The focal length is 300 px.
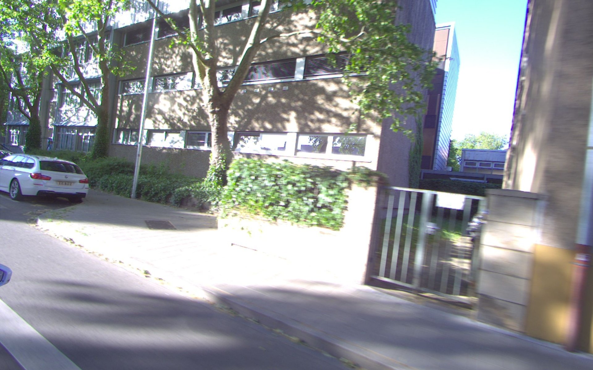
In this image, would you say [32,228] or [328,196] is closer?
[328,196]

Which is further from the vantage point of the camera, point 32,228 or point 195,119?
point 195,119

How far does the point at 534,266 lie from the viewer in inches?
144

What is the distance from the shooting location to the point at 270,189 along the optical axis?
5.68 metres

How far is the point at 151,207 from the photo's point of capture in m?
10.8

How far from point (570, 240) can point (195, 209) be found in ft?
33.3

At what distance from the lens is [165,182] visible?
13027 millimetres

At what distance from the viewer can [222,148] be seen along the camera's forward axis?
1226 centimetres

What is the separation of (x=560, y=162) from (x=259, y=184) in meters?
4.43

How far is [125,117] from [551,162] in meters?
26.5

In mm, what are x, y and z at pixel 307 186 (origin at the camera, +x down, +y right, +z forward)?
(-125, 170, 5535)

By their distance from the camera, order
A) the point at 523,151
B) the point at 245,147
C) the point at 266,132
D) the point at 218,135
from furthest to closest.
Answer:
the point at 245,147, the point at 266,132, the point at 218,135, the point at 523,151

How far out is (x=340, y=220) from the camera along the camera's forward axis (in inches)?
194

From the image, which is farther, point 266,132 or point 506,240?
point 266,132

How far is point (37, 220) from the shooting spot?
7.39m

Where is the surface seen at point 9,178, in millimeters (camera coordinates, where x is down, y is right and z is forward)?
(-469, -9412, 9945)

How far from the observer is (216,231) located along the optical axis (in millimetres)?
7778

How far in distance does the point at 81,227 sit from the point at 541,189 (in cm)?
835

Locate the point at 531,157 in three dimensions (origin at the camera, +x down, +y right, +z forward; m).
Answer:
(-0.58, 3.85, 5.03)

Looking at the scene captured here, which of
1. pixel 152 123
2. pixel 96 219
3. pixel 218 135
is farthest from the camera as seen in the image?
pixel 152 123

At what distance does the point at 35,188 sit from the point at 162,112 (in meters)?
13.2

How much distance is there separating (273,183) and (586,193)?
4319mm

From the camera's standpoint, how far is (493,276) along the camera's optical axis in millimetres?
3832
